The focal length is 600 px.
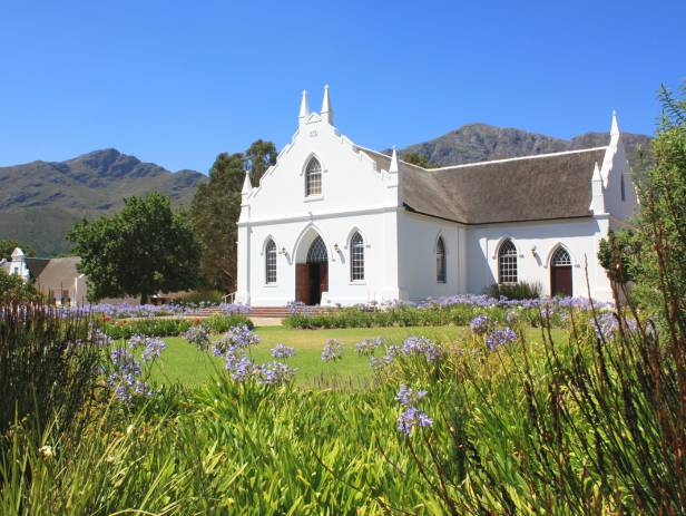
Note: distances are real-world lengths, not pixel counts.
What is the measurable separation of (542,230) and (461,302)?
1221cm

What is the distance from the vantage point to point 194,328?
10.1 m

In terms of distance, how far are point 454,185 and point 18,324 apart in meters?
37.4

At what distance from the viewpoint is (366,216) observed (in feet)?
108

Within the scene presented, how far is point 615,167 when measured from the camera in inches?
1415

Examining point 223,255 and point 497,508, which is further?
point 223,255

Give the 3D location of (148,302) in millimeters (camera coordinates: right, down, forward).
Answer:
(-14673, 3363, 45656)

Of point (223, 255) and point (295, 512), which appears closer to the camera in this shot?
point (295, 512)

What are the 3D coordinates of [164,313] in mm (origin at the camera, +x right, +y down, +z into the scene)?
(-8655, 2696, 29281)

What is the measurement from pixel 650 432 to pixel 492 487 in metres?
0.75

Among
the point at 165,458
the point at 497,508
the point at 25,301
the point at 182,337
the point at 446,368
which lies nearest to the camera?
the point at 497,508

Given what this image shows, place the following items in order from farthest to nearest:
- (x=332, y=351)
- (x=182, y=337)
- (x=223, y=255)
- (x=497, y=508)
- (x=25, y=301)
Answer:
(x=223, y=255), (x=182, y=337), (x=332, y=351), (x=25, y=301), (x=497, y=508)

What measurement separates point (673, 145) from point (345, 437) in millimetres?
5571

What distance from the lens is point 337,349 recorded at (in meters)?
9.45

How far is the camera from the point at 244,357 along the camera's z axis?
7707 mm

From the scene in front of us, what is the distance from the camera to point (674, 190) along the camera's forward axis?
745 cm

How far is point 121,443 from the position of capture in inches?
166

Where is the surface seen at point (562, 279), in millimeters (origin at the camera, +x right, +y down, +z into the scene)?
(12480, 1201, 34312)

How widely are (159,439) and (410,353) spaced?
4595 millimetres

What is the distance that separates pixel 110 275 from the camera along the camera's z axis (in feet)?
145

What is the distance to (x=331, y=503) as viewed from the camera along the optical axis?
3986mm

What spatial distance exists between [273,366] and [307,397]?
1.91 ft

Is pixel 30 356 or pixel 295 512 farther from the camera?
pixel 30 356
